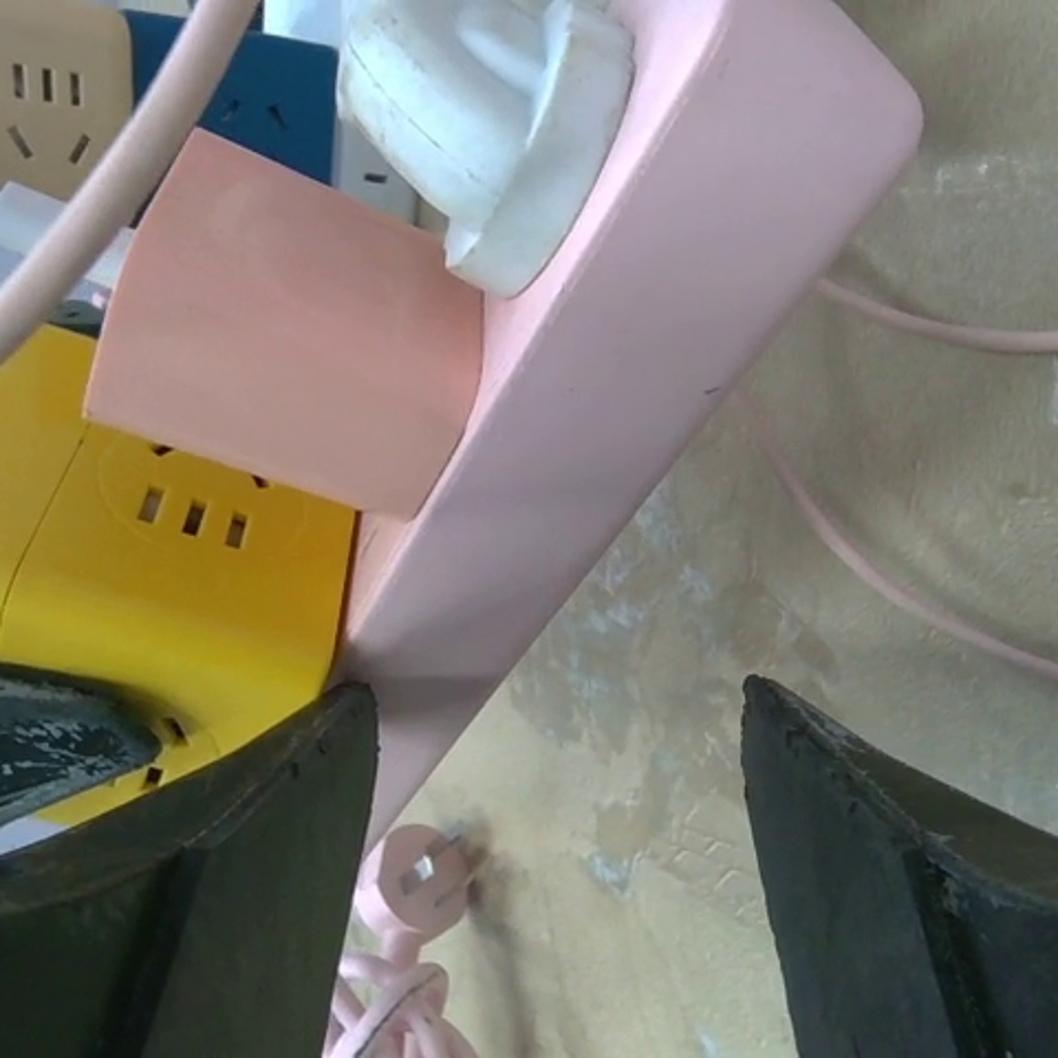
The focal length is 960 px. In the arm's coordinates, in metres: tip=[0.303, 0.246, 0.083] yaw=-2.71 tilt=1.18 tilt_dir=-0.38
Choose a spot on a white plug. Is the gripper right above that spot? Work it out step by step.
White plug: at (486, 82)
Spot straight below the gripper: (845, 665)
Error right in the picture ~ 0.033 m (measured in the arm's xy plane; from this camera angle, the point appears left of the landing spot)
Error up in the picture ~ 0.078 m
Picture right, in the arm's axes = (cos(yaw), sin(yaw)) = (cos(-2.71), sin(-2.71)) = (-0.908, -0.418)
Picture up, in the arm's axes = (-sin(yaw), cos(yaw)) = (0.418, -0.908)
Move = error right * picture right + error up * picture up = 0.033 * (-0.908, -0.418) + 0.078 * (0.418, -0.908) = (0.003, -0.085) m
New position = tip + move = (0.303, 0.246) + (0.003, -0.085) = (0.306, 0.161) m
Length of the move = sqrt(0.003**2 + (-0.085)**2) = 0.085 m
Lined up (within 0.02 m)? 0.085 >= 0.02, so no
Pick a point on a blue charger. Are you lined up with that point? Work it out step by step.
Blue charger: at (270, 111)
Spot straight below the gripper: (845, 665)
Error right in the picture ~ -0.163 m
Error up in the picture ~ 0.141 m
Picture right, in the arm's axes = (cos(yaw), sin(yaw)) = (cos(-2.71), sin(-2.71)) = (-0.908, -0.418)
Picture up, in the arm's axes = (-sin(yaw), cos(yaw)) = (0.418, -0.908)
Move = error right * picture right + error up * picture up = -0.163 * (-0.908, -0.418) + 0.141 * (0.418, -0.908) = (0.207, -0.060) m
New position = tip + move = (0.303, 0.246) + (0.207, -0.060) = (0.510, 0.186) m
Length of the move = sqrt(0.207**2 + (-0.060)**2) = 0.216 m
Lined up (within 0.02 m)? 0.216 >= 0.02, so no
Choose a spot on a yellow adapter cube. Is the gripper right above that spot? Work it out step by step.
Yellow adapter cube: at (89, 556)
Spot straight below the gripper: (845, 665)
Error right in the picture ~ -0.017 m
Error up in the picture ~ 0.025 m
Picture right, in the arm's axes = (cos(yaw), sin(yaw)) = (cos(-2.71), sin(-2.71)) = (-0.908, -0.418)
Picture up, in the arm's axes = (-sin(yaw), cos(yaw)) = (0.418, -0.908)
Move = error right * picture right + error up * picture up = -0.017 * (-0.908, -0.418) + 0.025 * (0.418, -0.908) = (0.026, -0.016) m
New position = tip + move = (0.303, 0.246) + (0.026, -0.016) = (0.329, 0.230) m
Length of the move = sqrt(0.026**2 + (-0.016)**2) = 0.031 m
Lined up (within 0.02 m)? 0.031 >= 0.02, so no
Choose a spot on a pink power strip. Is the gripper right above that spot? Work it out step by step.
Pink power strip: at (770, 131)
Spot straight below the gripper: (845, 665)
Error right in the picture ~ 0.054 m (measured in the arm's xy plane; from this camera angle, the point appears left of the landing spot)
Error up in the picture ~ 0.071 m
Picture right, in the arm's axes = (cos(yaw), sin(yaw)) = (cos(-2.71), sin(-2.71)) = (-0.908, -0.418)
Picture up, in the arm's axes = (-sin(yaw), cos(yaw)) = (0.418, -0.908)
Move = error right * picture right + error up * picture up = 0.054 * (-0.908, -0.418) + 0.071 * (0.418, -0.908) = (-0.019, -0.087) m
New position = tip + move = (0.303, 0.246) + (-0.019, -0.087) = (0.284, 0.159) m
Length of the move = sqrt((-0.019)**2 + (-0.087)**2) = 0.089 m
Lined up (within 0.02 m)? 0.089 >= 0.02, so no
